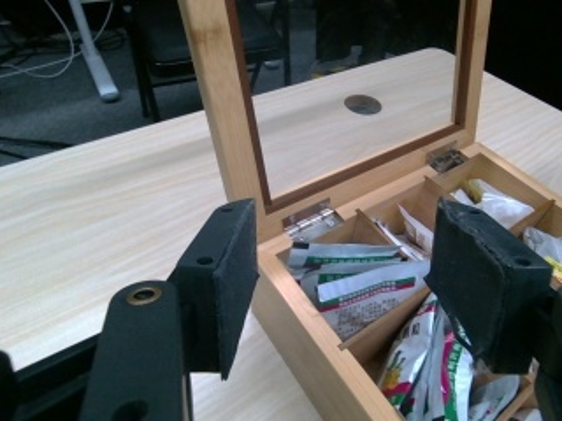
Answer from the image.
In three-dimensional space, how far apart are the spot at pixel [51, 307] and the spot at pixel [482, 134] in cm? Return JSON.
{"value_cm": 47.7}

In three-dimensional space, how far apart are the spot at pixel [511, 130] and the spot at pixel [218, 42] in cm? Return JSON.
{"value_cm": 43.0}

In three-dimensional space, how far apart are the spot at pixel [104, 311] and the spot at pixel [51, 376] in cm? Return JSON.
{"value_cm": 24.4}

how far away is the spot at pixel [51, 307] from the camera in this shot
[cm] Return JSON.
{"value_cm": 28.7}

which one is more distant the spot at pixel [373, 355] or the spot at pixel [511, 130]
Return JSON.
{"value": "spot at pixel [511, 130]"}

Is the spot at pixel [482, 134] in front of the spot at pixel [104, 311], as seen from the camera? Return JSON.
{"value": false}

